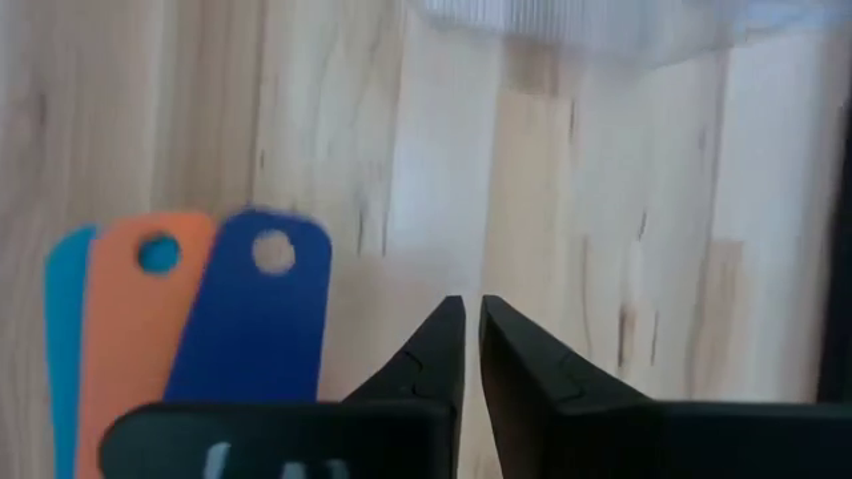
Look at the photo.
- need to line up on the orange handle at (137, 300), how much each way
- 81 mm left and 7 mm up
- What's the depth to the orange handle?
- about 102 mm
